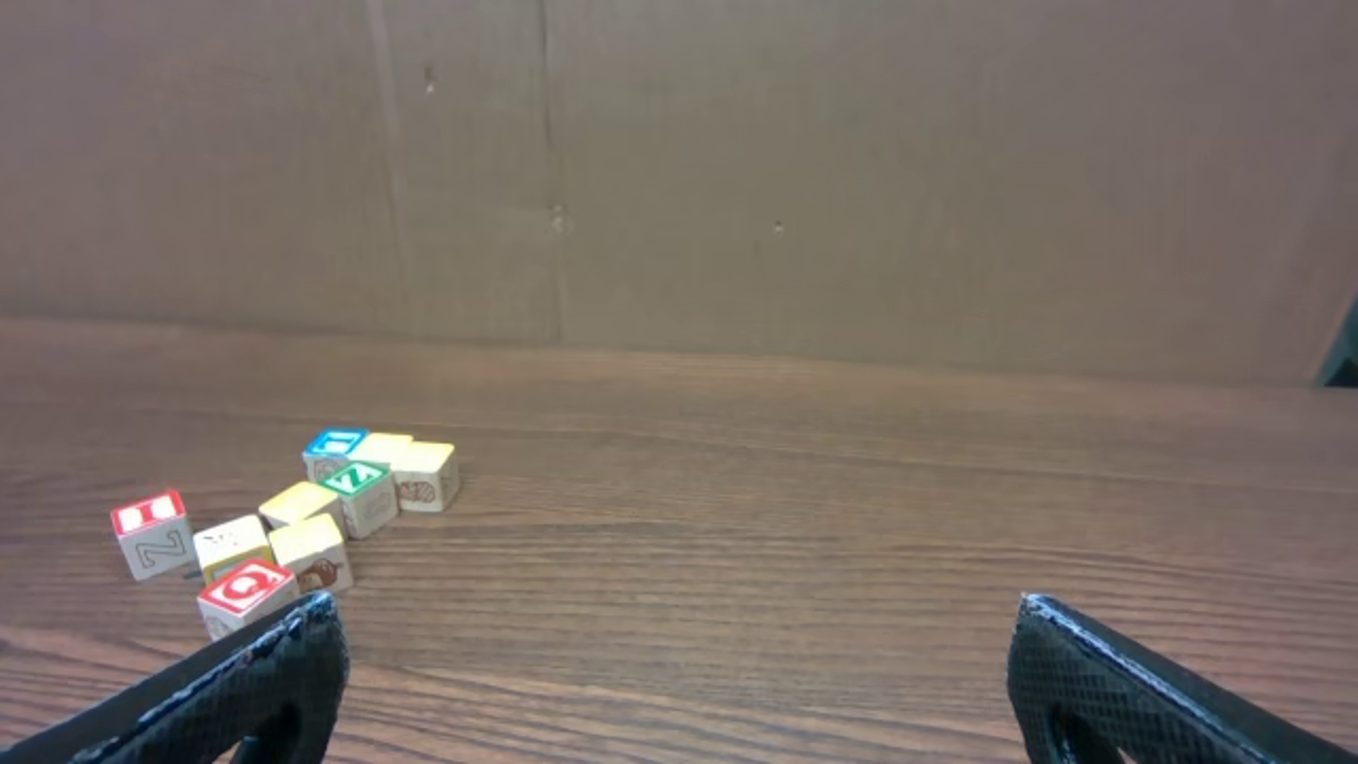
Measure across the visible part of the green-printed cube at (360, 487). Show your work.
Actual span ≈ 4.0 cm
Edges: (348, 464), (380, 525)
Apparent span = √((380 - 348)² + (525 - 464)²) = 69 px
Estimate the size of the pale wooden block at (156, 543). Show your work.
Actual span ≈ 3.9 cm
Edges: (143, 502), (166, 570)
Apparent span = √((166 - 143)² + (570 - 502)²) = 72 px
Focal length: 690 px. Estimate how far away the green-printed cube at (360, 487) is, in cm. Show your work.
Distance = focal length · actual span / apparent span = 690 · 4.0 / 69 = 40.0 cm
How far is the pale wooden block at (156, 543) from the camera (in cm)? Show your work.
Distance = focal length · actual span / apparent span = 690 · 3.9 / 72 = 37.4 cm
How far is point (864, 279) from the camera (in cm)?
59.7
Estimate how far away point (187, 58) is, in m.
0.58
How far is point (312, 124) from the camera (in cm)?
59.4
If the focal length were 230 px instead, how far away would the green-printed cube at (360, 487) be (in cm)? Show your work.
Distance = focal length · actual span / apparent span = 230 · 4.0 / 69 = 13.3 cm
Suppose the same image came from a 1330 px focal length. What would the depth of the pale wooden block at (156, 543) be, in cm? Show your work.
Distance = focal length · actual span / apparent span = 1330 · 3.9 / 72 = 72.0 cm
